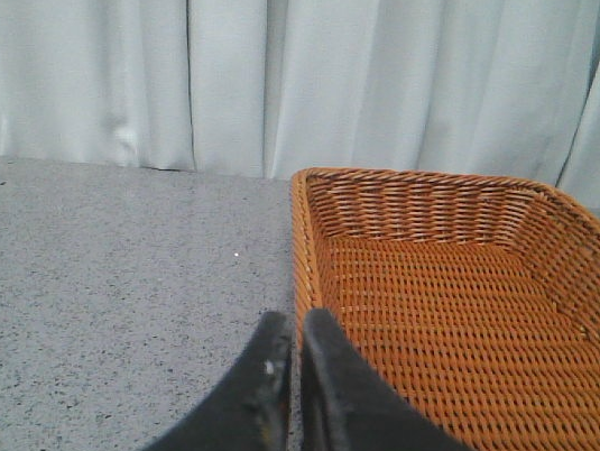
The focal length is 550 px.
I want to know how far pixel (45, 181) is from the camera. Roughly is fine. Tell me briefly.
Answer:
Along the camera's viewing axis, pixel (45, 181) is 58 centimeters out.
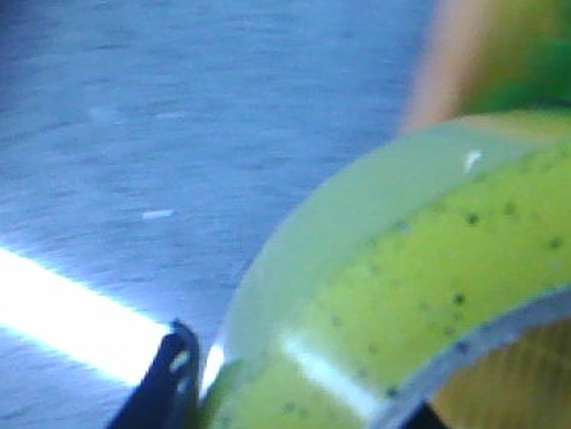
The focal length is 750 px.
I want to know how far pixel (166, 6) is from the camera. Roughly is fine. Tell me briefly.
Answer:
Along the camera's viewing axis, pixel (166, 6) is 27 centimeters out.
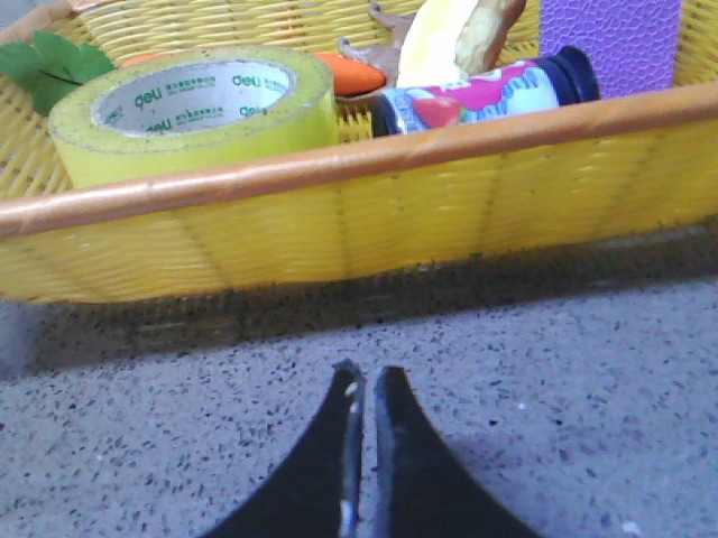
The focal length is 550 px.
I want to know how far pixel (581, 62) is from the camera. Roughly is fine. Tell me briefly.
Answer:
Along the camera's viewing axis, pixel (581, 62) is 21 centimeters out.
